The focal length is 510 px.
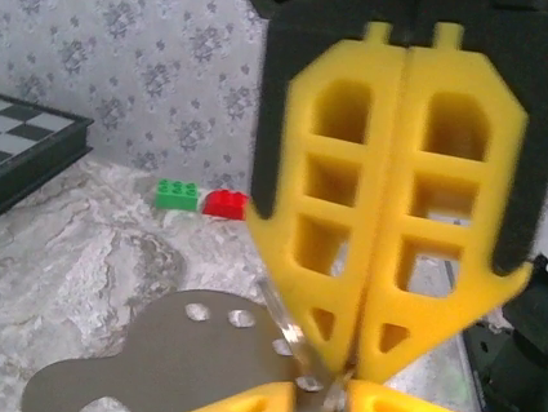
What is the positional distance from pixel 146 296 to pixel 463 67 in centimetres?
43.2

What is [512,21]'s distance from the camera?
7.3 cm

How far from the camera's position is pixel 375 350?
8.9 centimetres

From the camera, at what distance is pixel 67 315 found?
0.429 metres

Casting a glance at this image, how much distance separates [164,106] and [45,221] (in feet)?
0.832

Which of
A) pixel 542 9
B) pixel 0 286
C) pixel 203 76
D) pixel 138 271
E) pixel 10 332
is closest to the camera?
pixel 542 9

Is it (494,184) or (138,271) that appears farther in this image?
(138,271)

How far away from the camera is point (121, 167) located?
671 mm

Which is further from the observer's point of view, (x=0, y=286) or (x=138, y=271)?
(x=138, y=271)

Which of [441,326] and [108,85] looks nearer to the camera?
[441,326]

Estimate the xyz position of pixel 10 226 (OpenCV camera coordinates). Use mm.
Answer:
(-259, 21, 515)

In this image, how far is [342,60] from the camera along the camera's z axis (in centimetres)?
8.5

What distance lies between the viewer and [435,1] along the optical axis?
77mm

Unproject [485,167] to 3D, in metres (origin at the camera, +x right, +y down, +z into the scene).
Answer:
(0.033, -0.006, 0.077)

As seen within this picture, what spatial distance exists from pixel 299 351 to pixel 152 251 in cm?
45.5

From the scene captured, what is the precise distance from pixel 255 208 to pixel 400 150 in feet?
0.094

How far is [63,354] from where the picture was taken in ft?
1.291

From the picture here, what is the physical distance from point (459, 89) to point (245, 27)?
0.619 m

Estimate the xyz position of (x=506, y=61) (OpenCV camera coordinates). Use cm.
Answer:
(3.5, -2.2, 7.4)

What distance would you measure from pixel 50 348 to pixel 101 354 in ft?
0.124

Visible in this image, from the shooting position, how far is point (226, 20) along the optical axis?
65.6cm

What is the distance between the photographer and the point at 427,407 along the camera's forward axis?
7.6 cm

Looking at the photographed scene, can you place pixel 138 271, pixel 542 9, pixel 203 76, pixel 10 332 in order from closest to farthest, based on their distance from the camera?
pixel 542 9 → pixel 10 332 → pixel 138 271 → pixel 203 76
